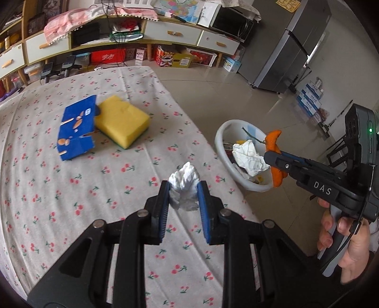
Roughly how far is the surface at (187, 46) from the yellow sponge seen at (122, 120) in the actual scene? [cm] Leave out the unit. 127
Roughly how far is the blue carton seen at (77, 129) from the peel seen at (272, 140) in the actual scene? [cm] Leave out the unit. 27
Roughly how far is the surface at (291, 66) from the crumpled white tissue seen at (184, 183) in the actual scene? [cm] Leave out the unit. 197
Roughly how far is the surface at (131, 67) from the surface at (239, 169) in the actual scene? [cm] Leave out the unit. 37
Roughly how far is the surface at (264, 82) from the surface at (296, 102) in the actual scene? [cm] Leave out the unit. 130
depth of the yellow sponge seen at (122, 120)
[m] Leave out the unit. 0.19
